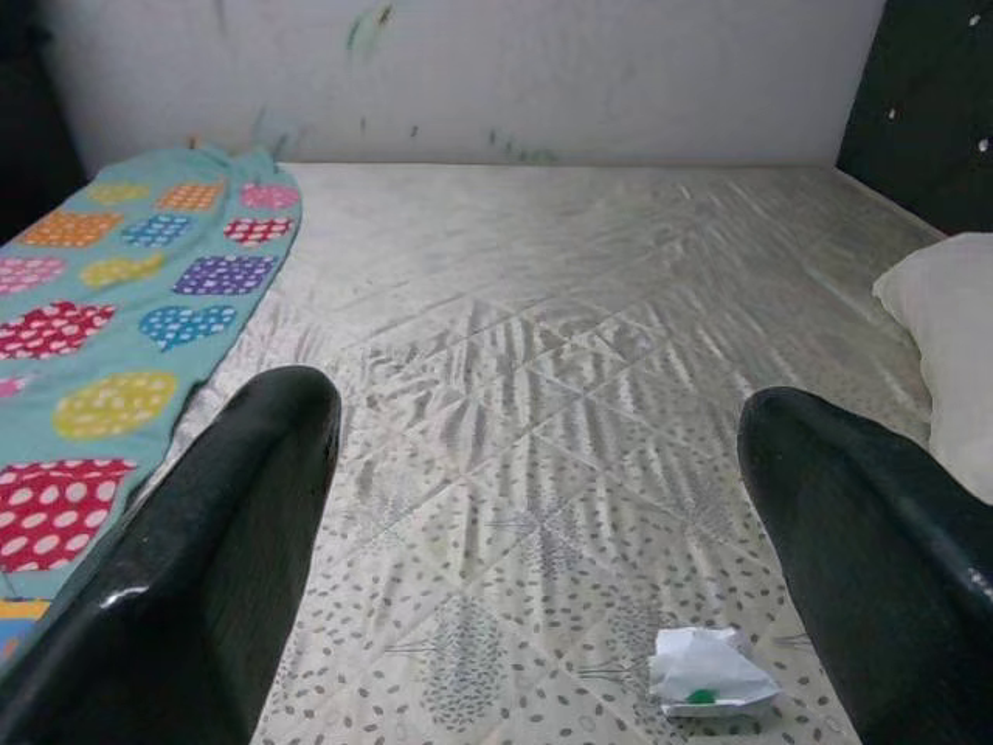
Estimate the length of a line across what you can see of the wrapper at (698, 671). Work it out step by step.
Real size ≈ 7.4 cm
Opposite edges: (649, 674), (762, 669)
Apparent size = √((762 − 649)² + (674 − 669)²) = 113 px
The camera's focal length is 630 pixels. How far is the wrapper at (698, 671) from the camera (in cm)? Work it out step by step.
Depth = focal length × real size ÷ apparent size = 630 × 7.4 ÷ 113 = 41.3 cm
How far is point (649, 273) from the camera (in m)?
1.000
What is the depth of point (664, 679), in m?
0.426
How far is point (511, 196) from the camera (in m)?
1.271
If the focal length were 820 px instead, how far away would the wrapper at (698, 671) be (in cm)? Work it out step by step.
Depth = focal length × real size ÷ apparent size = 820 × 7.4 ÷ 113 = 53.7 cm
